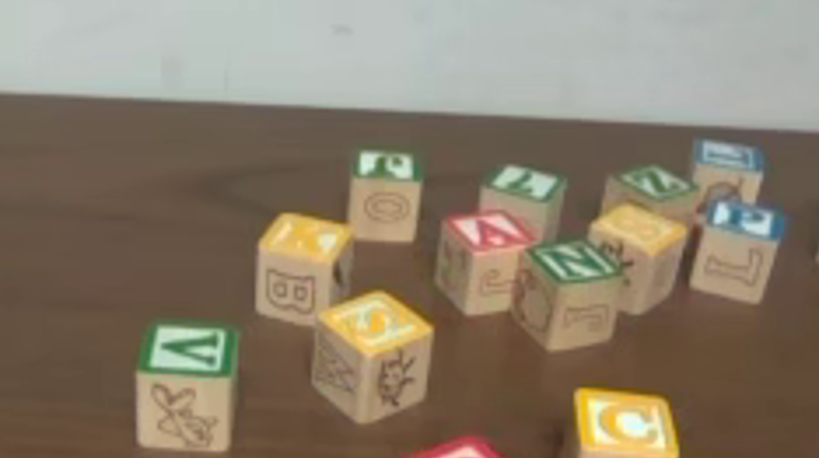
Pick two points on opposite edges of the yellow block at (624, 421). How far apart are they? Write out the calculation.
Physical span ≈ 2.9 cm
Opposite edges: (576, 415), (673, 429)
Apparent span = sqrt((673 - 576)^2 + (429 - 415)^2) = 98 px
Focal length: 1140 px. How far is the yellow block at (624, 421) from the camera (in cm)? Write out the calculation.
Depth = focal length * physical span / apparent span = 1140 * 2.9 / 98 = 33.7 cm
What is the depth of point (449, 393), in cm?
40.8
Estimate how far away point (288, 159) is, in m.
0.568
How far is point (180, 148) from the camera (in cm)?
57.0
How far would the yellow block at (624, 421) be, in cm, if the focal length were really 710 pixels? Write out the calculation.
Depth = focal length * physical span / apparent span = 710 * 2.9 / 98 = 21.0 cm
